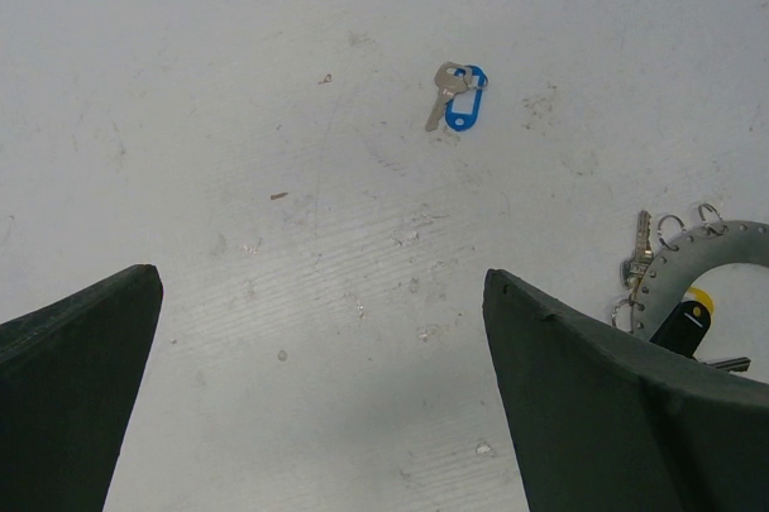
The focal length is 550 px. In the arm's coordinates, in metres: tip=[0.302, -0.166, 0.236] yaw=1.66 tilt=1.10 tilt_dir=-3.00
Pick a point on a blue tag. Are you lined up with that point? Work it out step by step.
Blue tag: pixel (458, 119)
Going straight down, the gripper lands at: (362, 310)
Gap right in the picture ~ 0.067 m
Gap up in the picture ~ 0.133 m
Picture right, in the arm's axes = (cos(yaw), sin(yaw)) = (cos(1.66), sin(1.66)) = (-0.089, 0.996)
Picture up, in the arm's axes = (-sin(yaw), cos(yaw)) = (-0.996, -0.089)
Move = gap right * picture right + gap up * picture up = 0.067 * (-0.089, 0.996) + 0.133 * (-0.996, -0.089) = (-0.138, 0.055) m
Target = tip + move = (0.302, -0.166) + (-0.138, 0.055) = (0.164, -0.111) m
Distance to move = sqrt((-0.138)**2 + 0.055**2) = 0.149 m
Lined up (within 0.02 m)? 0.149 >= 0.02, so no
